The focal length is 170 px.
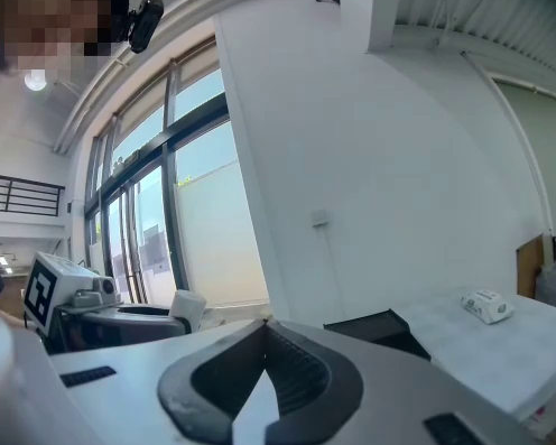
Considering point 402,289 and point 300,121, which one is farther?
point 300,121

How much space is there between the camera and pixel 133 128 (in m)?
2.071

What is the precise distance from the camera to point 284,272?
2.992ft

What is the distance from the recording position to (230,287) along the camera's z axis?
4.309 feet

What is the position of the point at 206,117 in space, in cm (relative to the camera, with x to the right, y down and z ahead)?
(-69.7, -107.7, 150.6)

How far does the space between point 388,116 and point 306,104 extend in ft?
1.706

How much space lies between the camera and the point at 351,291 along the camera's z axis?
2.685 ft

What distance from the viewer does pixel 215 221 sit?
4.646 feet

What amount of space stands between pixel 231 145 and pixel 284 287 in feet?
4.290

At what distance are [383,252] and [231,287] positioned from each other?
1.139 metres

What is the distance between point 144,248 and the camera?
5.312ft

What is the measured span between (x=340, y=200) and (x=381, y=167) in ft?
1.015

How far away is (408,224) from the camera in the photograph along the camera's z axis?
0.794 metres

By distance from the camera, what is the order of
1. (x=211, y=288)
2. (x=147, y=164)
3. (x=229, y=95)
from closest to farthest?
(x=229, y=95) → (x=211, y=288) → (x=147, y=164)

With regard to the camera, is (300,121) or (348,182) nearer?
(348,182)

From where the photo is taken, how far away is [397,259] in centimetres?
78.5

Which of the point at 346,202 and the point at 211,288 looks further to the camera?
the point at 211,288

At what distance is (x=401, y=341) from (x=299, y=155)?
3.214 feet

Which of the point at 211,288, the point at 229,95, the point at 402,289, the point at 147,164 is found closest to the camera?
the point at 402,289

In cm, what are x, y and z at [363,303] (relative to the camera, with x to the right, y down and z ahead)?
(46.4, 42.1, 79.4)

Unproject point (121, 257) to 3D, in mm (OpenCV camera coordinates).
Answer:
(-2048, 409, 1690)

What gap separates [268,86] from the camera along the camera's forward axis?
1093 millimetres

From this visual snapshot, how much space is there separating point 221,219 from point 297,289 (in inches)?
34.84
